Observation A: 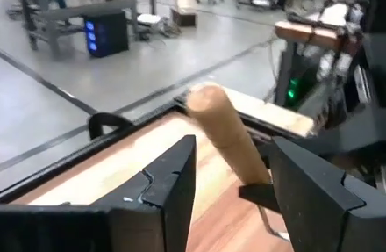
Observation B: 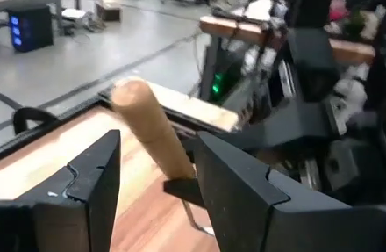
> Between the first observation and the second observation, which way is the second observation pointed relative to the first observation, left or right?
Right
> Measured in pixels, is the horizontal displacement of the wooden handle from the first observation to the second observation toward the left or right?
Left
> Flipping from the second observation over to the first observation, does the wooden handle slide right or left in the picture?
Right
